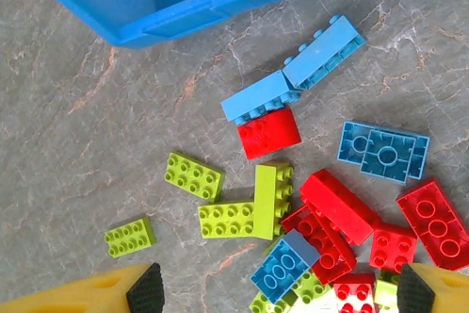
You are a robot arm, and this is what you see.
Given that the red lego at pixel (431, 217) won't move, must the yellow-green lego at pixel (200, 179) go left or right to reach it?
Answer: right
Is the yellow-green lego at pixel (200, 179) thinner than 5 cm in width? Yes or no?
Answer: yes
Check this for me: is the red lego at pixel (431, 217) wider than 7.1 cm? Yes or no?
Answer: no
